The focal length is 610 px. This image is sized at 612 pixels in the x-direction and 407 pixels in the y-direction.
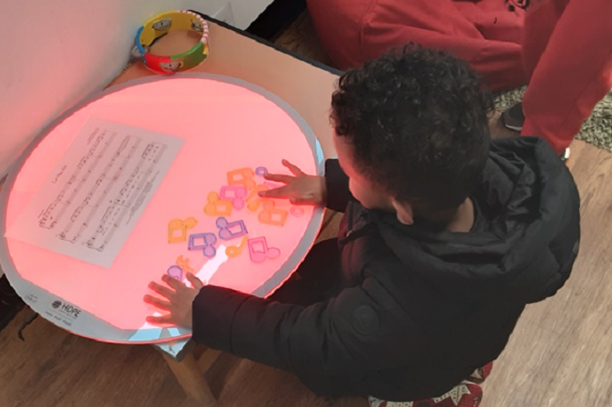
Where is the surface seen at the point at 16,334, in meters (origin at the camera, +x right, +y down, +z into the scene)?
(-0.64, 0.29, 1.36)

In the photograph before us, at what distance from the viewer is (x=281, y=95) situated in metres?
1.17

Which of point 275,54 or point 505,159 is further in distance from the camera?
point 275,54

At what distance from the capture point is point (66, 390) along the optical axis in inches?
50.8

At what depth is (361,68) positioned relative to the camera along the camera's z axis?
0.73 m

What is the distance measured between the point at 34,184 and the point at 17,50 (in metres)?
0.23

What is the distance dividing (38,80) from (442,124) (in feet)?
2.54

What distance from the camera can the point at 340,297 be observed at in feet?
2.72

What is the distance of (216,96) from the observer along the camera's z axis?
1.16 metres

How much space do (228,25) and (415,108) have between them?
747 millimetres

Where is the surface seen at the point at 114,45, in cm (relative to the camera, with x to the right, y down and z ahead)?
(-38, -31, 121)

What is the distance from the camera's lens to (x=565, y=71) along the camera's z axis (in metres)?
1.22

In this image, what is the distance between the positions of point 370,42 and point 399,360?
0.96m

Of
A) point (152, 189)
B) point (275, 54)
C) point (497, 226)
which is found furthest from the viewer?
point (275, 54)

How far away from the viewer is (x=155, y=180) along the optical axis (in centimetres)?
104

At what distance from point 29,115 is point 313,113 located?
1.70 ft

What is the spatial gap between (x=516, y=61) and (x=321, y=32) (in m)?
0.52

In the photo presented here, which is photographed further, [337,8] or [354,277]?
[337,8]

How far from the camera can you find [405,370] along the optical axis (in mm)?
947

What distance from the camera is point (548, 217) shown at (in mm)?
748

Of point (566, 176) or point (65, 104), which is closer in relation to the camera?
point (566, 176)

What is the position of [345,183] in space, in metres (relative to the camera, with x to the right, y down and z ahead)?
(0.06, -0.03, 1.00)

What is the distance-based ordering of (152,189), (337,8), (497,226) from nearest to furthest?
(497,226) < (152,189) < (337,8)
